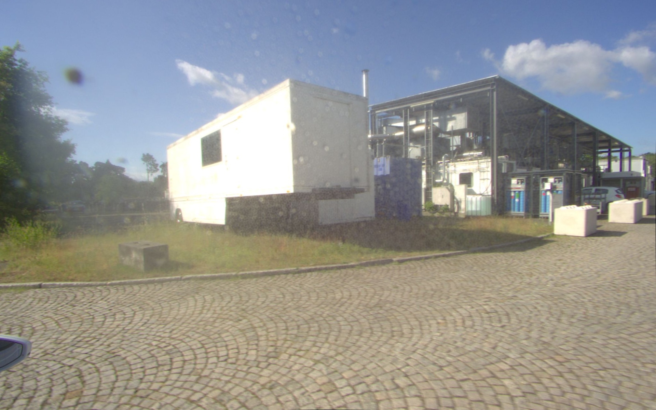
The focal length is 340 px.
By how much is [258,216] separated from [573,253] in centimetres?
920

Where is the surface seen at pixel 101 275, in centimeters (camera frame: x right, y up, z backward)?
(-420, -115, -622)

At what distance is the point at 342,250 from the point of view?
7.56 m

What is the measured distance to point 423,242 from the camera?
28.3 feet

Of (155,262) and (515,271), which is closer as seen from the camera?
(515,271)

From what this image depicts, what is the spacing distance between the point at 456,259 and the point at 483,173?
1256 cm

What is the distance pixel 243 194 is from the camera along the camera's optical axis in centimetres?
951

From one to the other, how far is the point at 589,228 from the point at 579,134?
29826 mm

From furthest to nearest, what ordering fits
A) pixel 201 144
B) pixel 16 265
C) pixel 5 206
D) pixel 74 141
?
pixel 74 141 → pixel 5 206 → pixel 201 144 → pixel 16 265

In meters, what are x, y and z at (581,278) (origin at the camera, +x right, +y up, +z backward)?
(4.17, -1.07, -5.52)

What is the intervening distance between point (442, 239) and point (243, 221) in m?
6.40

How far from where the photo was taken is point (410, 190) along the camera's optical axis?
51.8 ft

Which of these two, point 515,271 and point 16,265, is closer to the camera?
point 515,271

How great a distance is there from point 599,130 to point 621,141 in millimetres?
12411

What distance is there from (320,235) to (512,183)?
1230 cm

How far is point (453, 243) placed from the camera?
859cm

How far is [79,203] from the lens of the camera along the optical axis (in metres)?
38.7

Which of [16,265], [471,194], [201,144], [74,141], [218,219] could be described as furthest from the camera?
[74,141]

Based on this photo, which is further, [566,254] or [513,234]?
[513,234]

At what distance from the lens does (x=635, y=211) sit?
13.5m

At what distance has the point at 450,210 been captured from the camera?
19.0 metres

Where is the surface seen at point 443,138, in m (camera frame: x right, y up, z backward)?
(7.44, 4.50, -21.62)

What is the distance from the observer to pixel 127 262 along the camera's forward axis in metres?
6.69
